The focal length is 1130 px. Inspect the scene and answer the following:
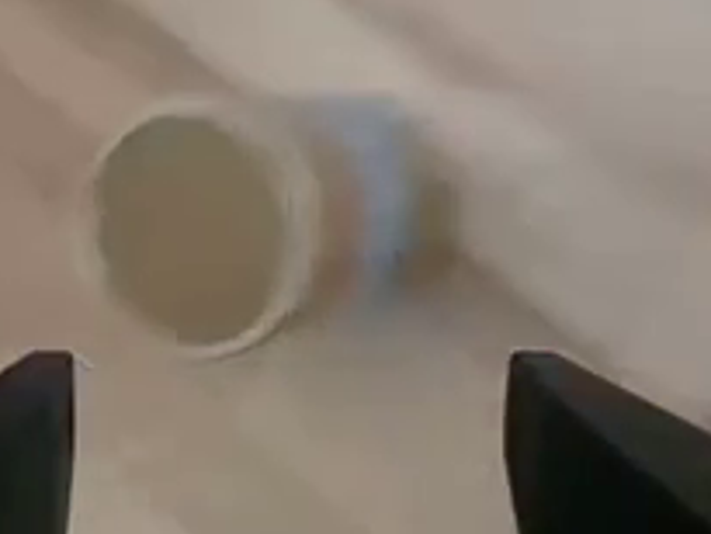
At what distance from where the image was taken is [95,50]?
14.57 inches

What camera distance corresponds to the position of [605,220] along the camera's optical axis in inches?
12.54

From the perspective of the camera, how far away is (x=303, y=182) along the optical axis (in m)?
0.23

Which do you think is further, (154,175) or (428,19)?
(428,19)

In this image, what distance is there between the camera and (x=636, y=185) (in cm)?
31.4

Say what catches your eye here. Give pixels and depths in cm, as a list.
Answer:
- tan-topped jar (230, 223): 23.7 cm

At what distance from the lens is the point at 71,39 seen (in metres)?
0.37

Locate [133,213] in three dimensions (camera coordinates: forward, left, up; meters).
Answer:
(0.246, 0.050, 0.012)

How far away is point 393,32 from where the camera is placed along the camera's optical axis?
332 mm

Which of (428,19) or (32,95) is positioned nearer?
(428,19)

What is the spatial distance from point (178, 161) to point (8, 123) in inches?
6.78

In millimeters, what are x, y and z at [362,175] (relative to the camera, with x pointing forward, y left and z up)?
(261, -1, 21)

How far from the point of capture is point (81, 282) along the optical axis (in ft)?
1.26

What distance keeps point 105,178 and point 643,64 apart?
0.15 m

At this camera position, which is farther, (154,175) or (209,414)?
(209,414)

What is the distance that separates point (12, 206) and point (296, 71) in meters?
0.12

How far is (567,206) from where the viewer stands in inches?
12.67

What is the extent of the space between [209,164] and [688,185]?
13.8 centimetres
